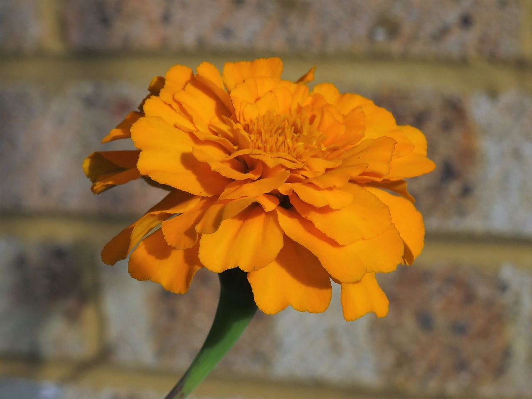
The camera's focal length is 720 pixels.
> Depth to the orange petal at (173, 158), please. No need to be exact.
13cm.
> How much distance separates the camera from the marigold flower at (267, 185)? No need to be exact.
12cm.
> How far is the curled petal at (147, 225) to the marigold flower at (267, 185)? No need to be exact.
2cm.
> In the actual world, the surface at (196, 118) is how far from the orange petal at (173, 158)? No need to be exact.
1cm.
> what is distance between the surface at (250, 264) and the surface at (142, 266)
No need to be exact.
2cm.
